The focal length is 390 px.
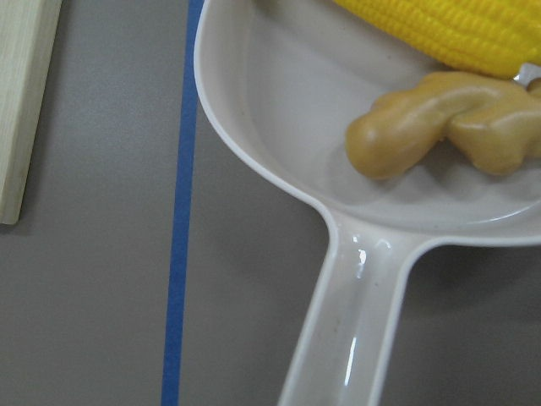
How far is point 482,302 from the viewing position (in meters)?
0.195

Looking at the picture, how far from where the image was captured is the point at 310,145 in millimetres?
220

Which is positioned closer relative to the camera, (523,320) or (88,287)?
(523,320)

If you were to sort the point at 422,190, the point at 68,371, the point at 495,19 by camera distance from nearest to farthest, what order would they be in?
the point at 495,19
the point at 422,190
the point at 68,371

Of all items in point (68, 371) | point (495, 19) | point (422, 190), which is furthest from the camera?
point (68, 371)

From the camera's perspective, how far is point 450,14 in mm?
183

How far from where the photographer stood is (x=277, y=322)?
8.31 inches

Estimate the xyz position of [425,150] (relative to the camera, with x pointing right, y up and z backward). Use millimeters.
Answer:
(76, 27, -192)

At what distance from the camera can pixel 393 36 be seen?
0.223 m

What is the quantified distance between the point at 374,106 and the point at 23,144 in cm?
21.3

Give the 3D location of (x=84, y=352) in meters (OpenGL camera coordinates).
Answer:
(-0.108, -0.085, -0.227)

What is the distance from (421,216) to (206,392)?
0.483 feet

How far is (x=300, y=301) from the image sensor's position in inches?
8.29

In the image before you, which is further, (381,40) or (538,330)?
(381,40)

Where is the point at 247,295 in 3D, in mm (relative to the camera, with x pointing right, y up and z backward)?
(-13, -50, -216)

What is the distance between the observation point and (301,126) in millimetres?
223

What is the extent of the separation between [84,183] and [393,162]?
184 mm

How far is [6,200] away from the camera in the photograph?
0.784ft

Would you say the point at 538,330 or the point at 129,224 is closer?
the point at 538,330

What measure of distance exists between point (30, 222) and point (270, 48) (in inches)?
7.20

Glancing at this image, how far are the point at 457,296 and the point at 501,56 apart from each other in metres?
0.117

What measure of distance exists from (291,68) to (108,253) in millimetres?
154

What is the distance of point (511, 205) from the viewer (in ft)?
0.646
